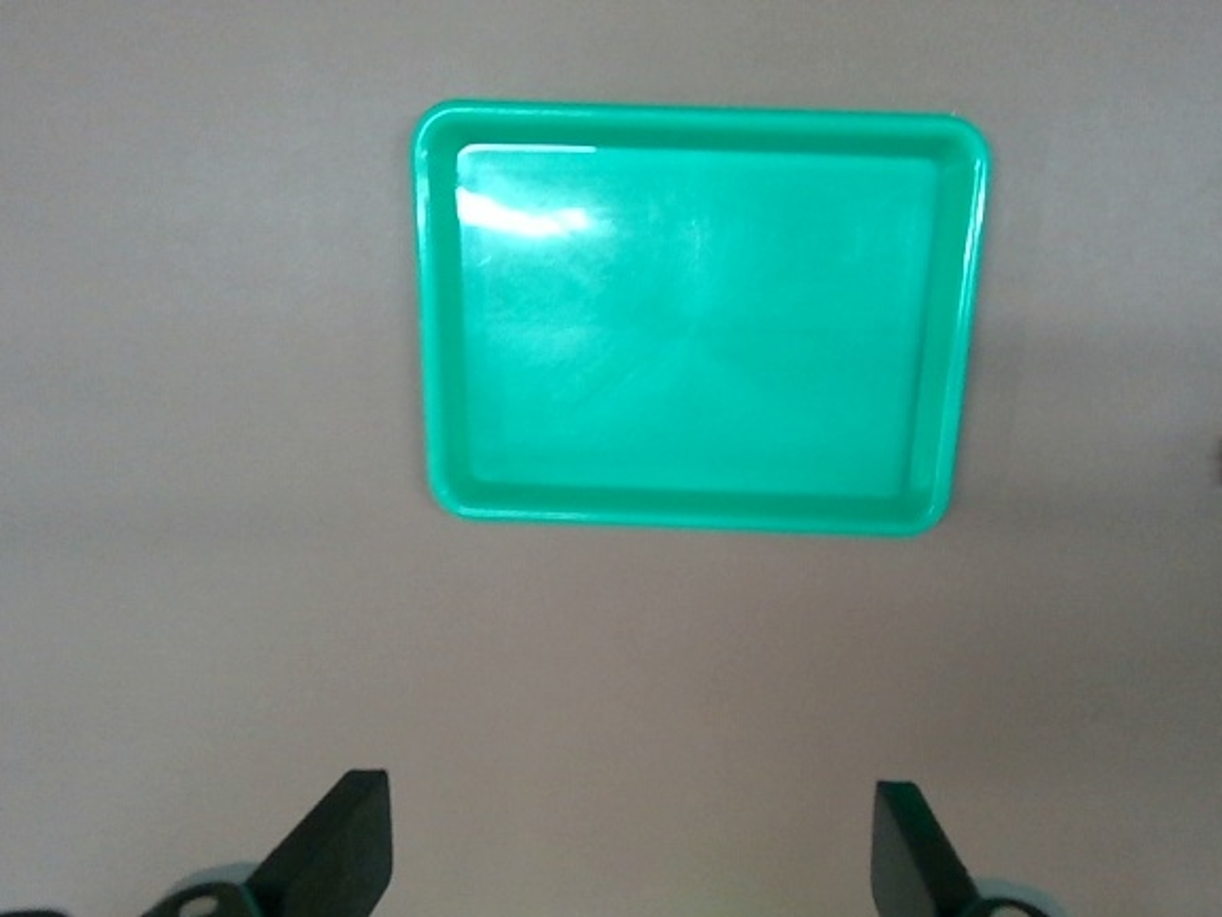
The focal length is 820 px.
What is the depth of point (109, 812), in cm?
64.2
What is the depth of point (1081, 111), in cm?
48.5
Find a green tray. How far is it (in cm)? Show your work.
Position in the image: (693, 312)
Endpoints: (421, 310), (969, 326)
Apparent size = √((969 - 421)² + (326 - 310)²) = 548 px
True size ≈ 33.6 cm
Distance = focal length × true size / apparent size = 820 × 33.6 / 548 = 50.3 cm
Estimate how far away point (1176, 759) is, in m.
0.61
